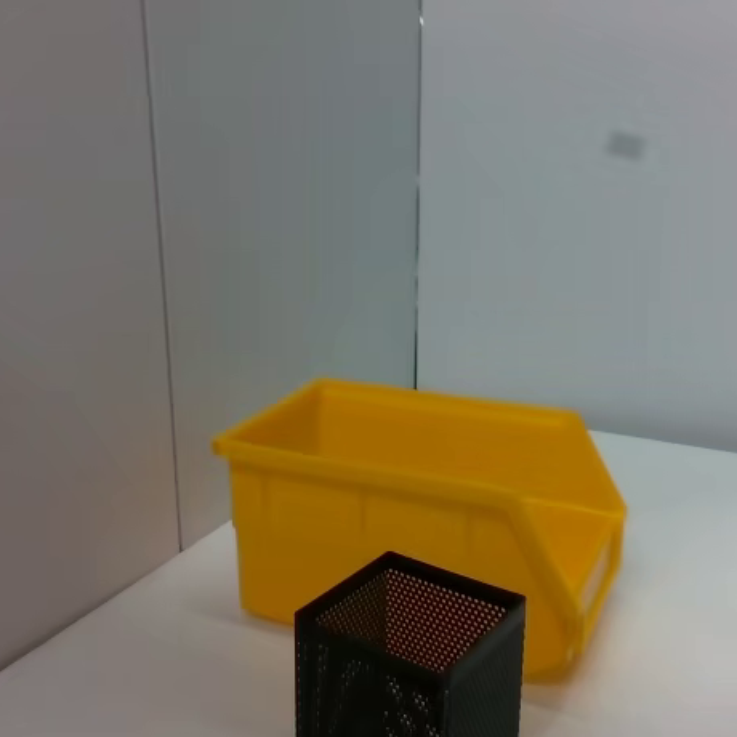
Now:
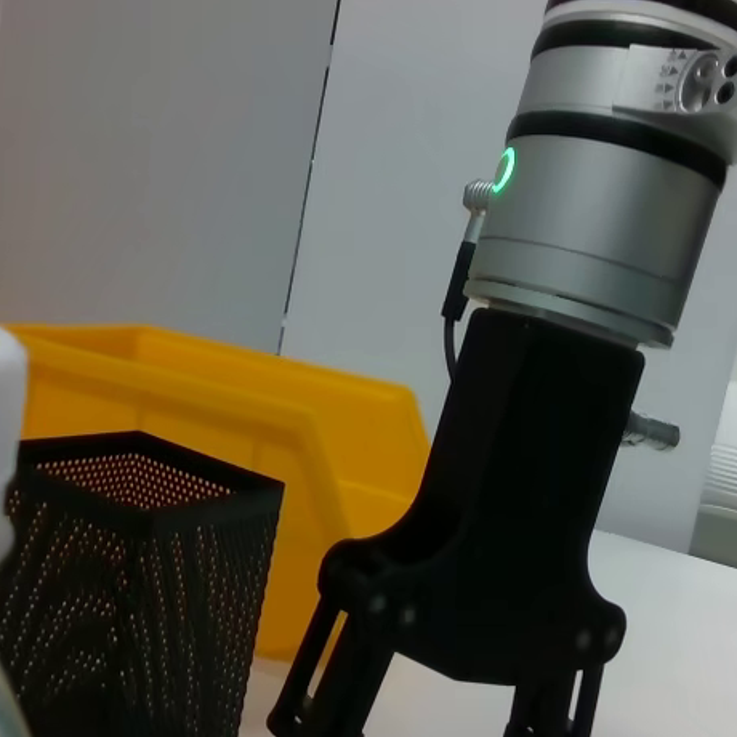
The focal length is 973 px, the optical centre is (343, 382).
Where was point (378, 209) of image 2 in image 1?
[490, 181]
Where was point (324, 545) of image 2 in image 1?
[542, 595]
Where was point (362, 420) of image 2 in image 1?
[538, 445]
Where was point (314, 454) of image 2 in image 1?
[523, 525]
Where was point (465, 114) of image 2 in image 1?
[563, 76]
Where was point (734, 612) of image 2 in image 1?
out of view
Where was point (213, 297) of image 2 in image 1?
[356, 304]
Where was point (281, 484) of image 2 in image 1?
[523, 597]
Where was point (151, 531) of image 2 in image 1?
[451, 685]
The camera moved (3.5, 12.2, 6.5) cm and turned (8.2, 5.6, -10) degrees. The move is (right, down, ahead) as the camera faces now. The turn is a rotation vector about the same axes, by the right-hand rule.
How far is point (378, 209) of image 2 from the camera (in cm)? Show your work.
In image 1: (490, 181)
Lens distortion: small
Corrected for the turn = (490, 181) rotated by (-8.2, -5.6, 10) degrees = (412, 343)
Parallax in y = 343 - 209 = 134 px
Pixels from centre = 343 - 382 = -39 px
Depth = (focal length × move down - pixels from centre × move ahead) / parallax = (973 × 12.2 - (-39) × 6.5) / 134 = (11870.6 - (-253.5)) / 134 = 12124.1 / 134 = 90.5 cm
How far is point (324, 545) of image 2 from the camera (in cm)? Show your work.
In image 1: (542, 595)
Lens distortion: small
Corrected for the turn = (542, 595) rotated by (-8.2, -5.6, 10) degrees = (398, 767)
Parallax in y = 767 - 545 = 222 px
Pixels from centre = 767 - 382 = 385 px
Depth = (focal length × move down - pixels from centre × move ahead) / parallax = (973 × 12.2 - 385 × 6.5) / 222 = (11870.6 - 2502.5) / 222 = 9368.1 / 222 = 42.2 cm
